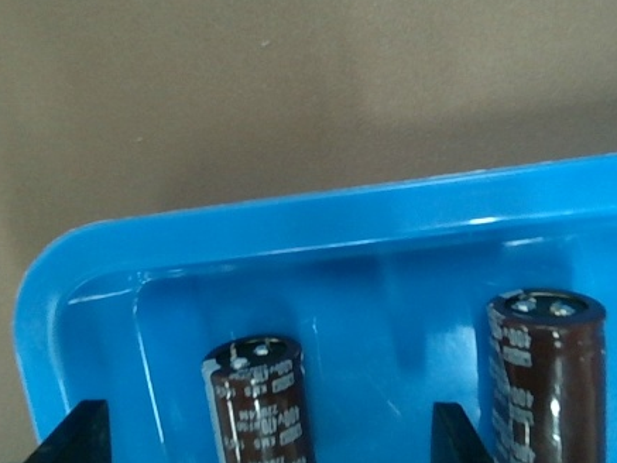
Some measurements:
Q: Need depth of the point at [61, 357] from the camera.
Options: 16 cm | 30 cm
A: 16 cm
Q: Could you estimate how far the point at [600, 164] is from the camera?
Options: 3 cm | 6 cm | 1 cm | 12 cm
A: 12 cm
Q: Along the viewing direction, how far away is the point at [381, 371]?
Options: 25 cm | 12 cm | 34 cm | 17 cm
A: 17 cm
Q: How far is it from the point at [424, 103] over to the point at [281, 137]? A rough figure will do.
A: 4 cm
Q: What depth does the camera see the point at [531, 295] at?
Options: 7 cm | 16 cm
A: 16 cm
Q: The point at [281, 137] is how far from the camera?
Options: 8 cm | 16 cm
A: 16 cm
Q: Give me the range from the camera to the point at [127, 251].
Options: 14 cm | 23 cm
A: 14 cm
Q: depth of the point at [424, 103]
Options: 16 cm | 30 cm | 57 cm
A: 16 cm
